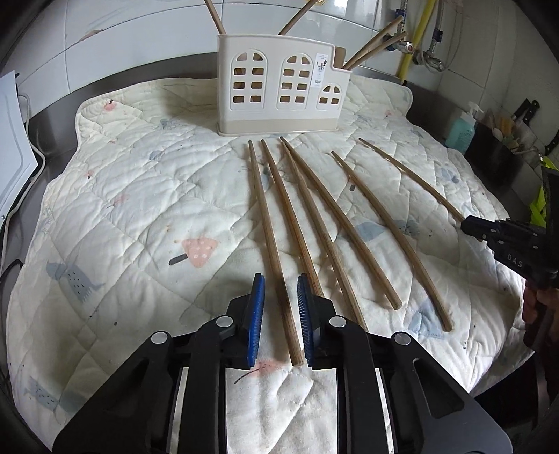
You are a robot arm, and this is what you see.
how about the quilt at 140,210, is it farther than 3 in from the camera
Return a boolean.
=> true
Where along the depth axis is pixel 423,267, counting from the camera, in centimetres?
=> 15.3 cm
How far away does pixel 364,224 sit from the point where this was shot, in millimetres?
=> 182 mm
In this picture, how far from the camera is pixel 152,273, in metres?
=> 0.130 m
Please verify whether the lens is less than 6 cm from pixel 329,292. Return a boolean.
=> false
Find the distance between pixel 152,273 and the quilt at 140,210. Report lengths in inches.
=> 2.8 in
